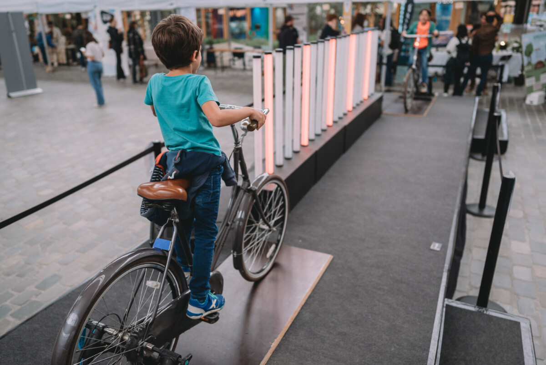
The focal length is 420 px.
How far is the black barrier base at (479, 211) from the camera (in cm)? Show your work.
Edge pixels: (465, 208), (495, 212)
Actual size ≈ 31.7 cm
Size in pixels = √((495 - 465)² + (212 - 208)²) = 30 px
Distance from the camera = focal length · actual size / size in pixels = 420 · 31.7 / 30 = 443.8 cm
